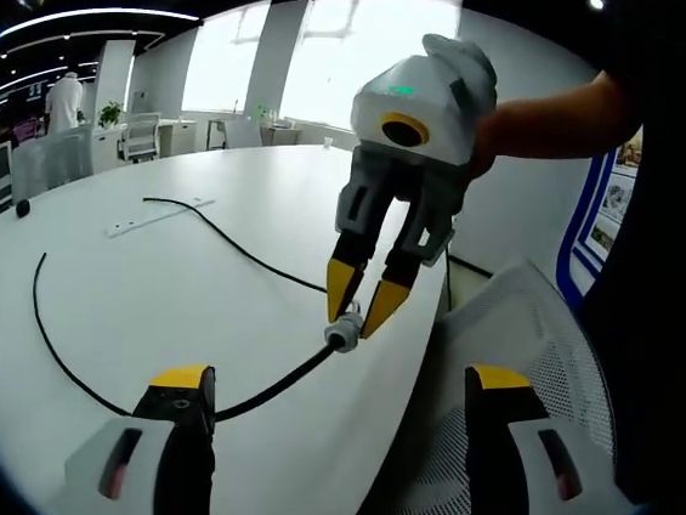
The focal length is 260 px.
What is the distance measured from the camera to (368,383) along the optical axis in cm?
26.8

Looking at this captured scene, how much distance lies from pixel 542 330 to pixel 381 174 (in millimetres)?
247

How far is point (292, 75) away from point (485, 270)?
9.736 ft

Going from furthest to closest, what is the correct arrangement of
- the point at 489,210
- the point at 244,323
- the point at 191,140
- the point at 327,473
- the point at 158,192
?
the point at 191,140, the point at 489,210, the point at 158,192, the point at 244,323, the point at 327,473

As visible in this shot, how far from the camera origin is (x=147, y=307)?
26.5cm

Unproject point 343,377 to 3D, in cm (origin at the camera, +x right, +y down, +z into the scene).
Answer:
(0.0, 13.6, 26.9)

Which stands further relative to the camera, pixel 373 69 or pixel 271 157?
pixel 373 69

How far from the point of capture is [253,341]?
0.921ft

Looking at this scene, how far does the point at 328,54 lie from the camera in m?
2.118

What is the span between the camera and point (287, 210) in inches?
25.29

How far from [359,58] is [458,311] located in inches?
104.86

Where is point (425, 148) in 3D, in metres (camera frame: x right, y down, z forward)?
(0.047, -0.062, 0.132)

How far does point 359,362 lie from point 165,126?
3.694 meters

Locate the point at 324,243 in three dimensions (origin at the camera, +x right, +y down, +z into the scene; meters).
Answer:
(-0.038, -0.029, 0.534)

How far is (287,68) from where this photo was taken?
2.332 metres

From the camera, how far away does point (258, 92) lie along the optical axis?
2.604m

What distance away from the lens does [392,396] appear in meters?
0.258

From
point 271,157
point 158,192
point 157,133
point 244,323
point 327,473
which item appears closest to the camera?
point 327,473

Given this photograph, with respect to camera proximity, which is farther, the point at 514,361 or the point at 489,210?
the point at 489,210

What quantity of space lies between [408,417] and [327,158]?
148.6 centimetres

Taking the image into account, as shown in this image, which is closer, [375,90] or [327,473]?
[375,90]

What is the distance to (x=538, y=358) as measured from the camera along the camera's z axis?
0.655 ft

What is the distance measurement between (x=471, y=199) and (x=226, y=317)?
2258mm
